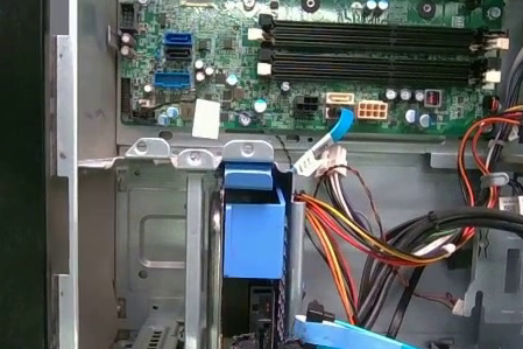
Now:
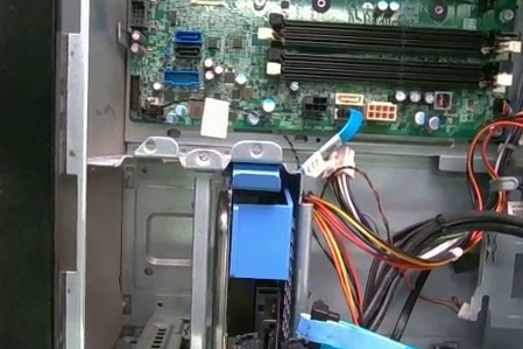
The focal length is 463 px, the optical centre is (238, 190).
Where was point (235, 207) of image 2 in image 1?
[228, 206]
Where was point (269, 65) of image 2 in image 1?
[260, 66]
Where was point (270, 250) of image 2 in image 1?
[264, 249]
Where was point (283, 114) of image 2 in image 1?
[274, 115]
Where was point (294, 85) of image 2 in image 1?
[285, 85]
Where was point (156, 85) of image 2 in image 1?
[147, 88]
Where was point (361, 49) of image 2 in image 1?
[351, 48]
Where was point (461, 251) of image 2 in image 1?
[454, 247]
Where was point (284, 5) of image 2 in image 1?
[274, 5]
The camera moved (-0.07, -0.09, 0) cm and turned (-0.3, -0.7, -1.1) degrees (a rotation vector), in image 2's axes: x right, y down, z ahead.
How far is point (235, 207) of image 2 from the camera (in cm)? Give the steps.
Same point in image 1: (228, 206)
Lens distortion: small
Without the rotation = (228, 206) rotated by (0.3, 0.7, 1.1) degrees = (233, 203)
Parallax in y = 203 − 207 = -4 px, too small to triangulate
Depth by eye ≈ 16.2 cm
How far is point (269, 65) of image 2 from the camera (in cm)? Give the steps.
Same point in image 1: (260, 66)
Lens distortion: small
Without the rotation = (260, 66) rotated by (0.3, 0.7, 1.1) degrees = (268, 64)
Parallax in x = 268 − 269 = -1 px, too small to triangulate
Depth by eye ≈ 28.0 cm
